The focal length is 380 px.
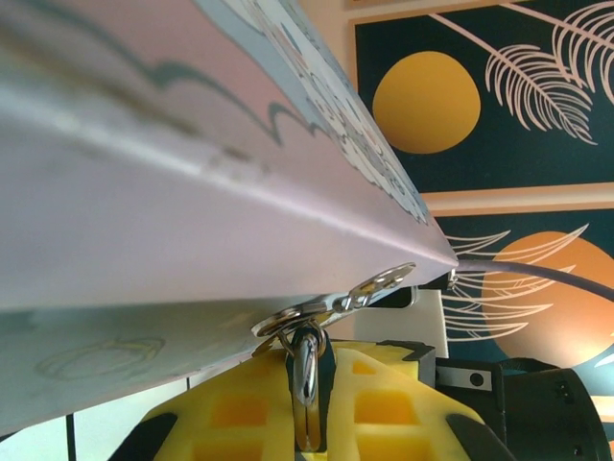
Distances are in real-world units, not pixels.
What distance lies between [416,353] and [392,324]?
2.48 inches

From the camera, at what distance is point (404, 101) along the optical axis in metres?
0.664

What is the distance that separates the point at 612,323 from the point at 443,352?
0.603m

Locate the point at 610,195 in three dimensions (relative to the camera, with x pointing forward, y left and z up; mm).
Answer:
(608, -495, 60)

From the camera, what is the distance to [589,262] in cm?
61.8

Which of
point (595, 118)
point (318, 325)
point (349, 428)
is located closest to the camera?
point (349, 428)

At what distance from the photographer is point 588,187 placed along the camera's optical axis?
61.4 cm

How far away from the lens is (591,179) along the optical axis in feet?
2.009

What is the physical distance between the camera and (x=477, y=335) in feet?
2.144

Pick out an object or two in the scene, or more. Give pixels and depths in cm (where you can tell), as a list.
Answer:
- metal clasp (369, 286): 9.5 cm
- pastel blue tin (145, 192)
- padlock (305, 369): 7.3 cm

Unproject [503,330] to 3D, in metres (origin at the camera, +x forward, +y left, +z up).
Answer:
(0.646, -0.340, -0.168)

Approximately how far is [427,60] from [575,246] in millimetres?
399

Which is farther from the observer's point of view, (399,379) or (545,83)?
(545,83)

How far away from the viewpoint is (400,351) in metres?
0.153

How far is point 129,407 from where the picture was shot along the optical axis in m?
0.196

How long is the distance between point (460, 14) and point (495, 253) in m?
0.411

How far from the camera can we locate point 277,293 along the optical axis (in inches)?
2.81

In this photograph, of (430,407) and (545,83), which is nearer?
(430,407)
